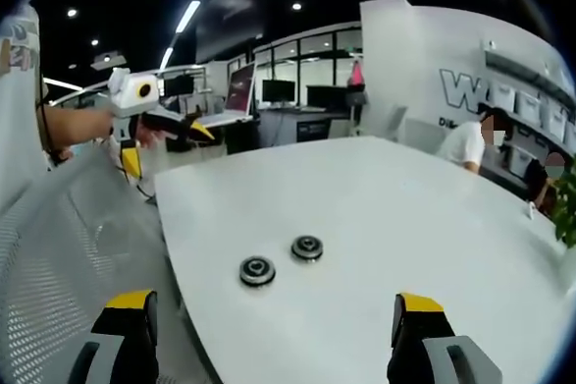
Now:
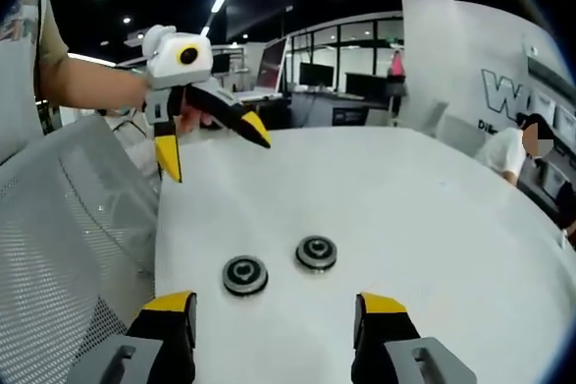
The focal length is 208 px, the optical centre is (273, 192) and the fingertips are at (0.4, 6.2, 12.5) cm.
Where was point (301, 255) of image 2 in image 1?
[296, 250]
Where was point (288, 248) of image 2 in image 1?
[284, 246]
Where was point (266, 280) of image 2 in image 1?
[274, 272]
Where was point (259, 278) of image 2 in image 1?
[269, 271]
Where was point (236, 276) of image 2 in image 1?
[252, 271]
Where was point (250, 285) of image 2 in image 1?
[263, 277]
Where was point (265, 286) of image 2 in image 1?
[274, 277]
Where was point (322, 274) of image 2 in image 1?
[314, 263]
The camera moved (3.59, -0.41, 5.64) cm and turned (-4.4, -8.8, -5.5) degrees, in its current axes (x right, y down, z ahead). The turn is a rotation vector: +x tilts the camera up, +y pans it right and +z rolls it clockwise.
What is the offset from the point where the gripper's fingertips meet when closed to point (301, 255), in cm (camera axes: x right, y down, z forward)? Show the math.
In image 1: (296, 250)
Lens distortion: small
Corrected for the turn = (296, 250) rotated by (4.4, 8.8, 5.5) degrees = (323, 238)
Shift in x = 323 - 301 = 22 px
Pixels from centre = 323 - 273 = 50 px
Depth = (focal length * move right - pixels from centre * move ahead) / shift = (208 * 3.59 - 50 * 5.64) / 22 = (746.72 - 282) / 22 = 464.72 / 22 = 21.1 cm
Right of the camera: about 3.0 cm
Down from the camera: about 6.7 cm
From the fingertips = (right, down, depth) - fingertips = (3.0, 6.7, 21.1) - (0.4, 6.2, 12.5) = (2.6, 0.5, 8.6) cm
If I closed now, would that point be between the fingertips? no
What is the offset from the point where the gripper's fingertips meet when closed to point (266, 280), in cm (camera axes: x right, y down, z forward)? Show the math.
In image 1: (274, 272)
Lens distortion: small
Corrected for the turn = (274, 272) rotated by (4.4, 8.8, 5.5) degrees = (299, 256)
Shift in x = 299 - 266 = 33 px
Pixels from centre = 299 - 273 = 26 px
Depth = (focal length * move right - pixels from centre * move ahead) / shift = (208 * 3.59 - 26 * 5.64) / 33 = (746.72 - 146.64) / 33 = 600.08 / 33 = 18.2 cm
Right of the camera: about -0.6 cm
Down from the camera: about 8.2 cm
From the fingertips = (right, down, depth) - fingertips = (-0.6, 8.2, 18.2) - (0.4, 6.2, 12.5) = (-1.0, 2.0, 5.7) cm
If I closed now, would that point be between the fingertips? no
